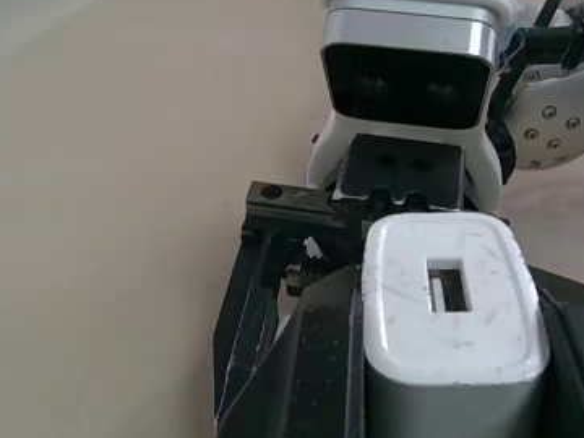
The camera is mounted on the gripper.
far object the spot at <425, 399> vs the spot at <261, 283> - The spot at <261, 283>.
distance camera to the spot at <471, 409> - 7 cm.
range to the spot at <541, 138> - 26 cm.
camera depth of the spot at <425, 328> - 8 cm.
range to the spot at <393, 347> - 7 cm.
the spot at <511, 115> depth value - 25 cm.
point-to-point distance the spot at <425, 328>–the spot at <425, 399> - 1 cm.
